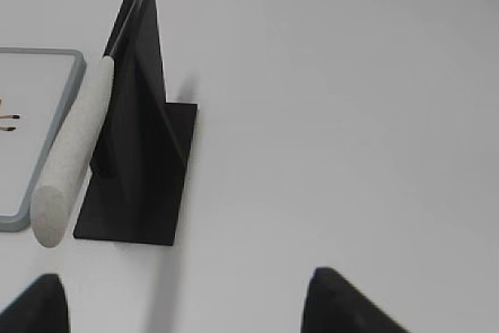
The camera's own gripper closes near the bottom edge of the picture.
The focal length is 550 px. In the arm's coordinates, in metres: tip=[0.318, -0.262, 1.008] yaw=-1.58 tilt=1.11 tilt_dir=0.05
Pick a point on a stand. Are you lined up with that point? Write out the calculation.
Stand: at (141, 141)
Where the gripper would land, going straight down: below the picture
Gap right in the picture ~ -0.049 m
Gap up in the picture ~ 0.240 m
Picture right, in the arm's axes = (cos(yaw), sin(yaw)) = (cos(-1.58), sin(-1.58)) = (-0.009, -1.000)
Picture up, in the arm's axes = (-sin(yaw), cos(yaw)) = (1.000, -0.009)
Move = gap right * picture right + gap up * picture up = -0.049 * (-0.009, -1.000) + 0.240 * (1.000, -0.009) = (0.240, 0.047) m
Goal = tip + move = (0.318, -0.262) + (0.240, 0.047) = (0.558, -0.215) m
Distance to move = sqrt(0.240**2 + 0.047**2) = 0.245 m
Lined up (within 0.02 m)? 0.245 >= 0.02, so no
